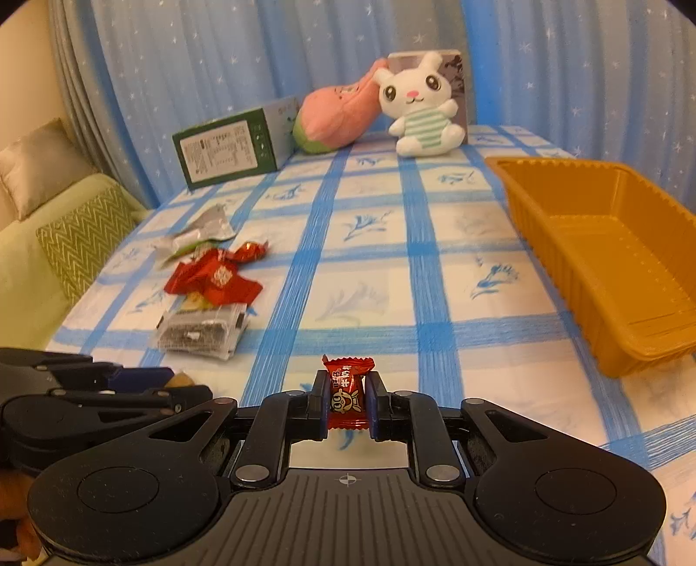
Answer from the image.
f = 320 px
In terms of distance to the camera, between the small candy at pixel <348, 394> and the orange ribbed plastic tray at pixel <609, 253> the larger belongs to the orange ribbed plastic tray.
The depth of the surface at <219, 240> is 0.387 meters.
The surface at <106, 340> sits 0.278 meters from the camera.
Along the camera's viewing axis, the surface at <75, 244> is 0.844 meters out.
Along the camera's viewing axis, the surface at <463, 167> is 0.438 meters out.
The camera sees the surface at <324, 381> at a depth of 0.118 meters.
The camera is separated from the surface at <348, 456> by 0.167 meters.
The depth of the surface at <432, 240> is 0.310 meters.
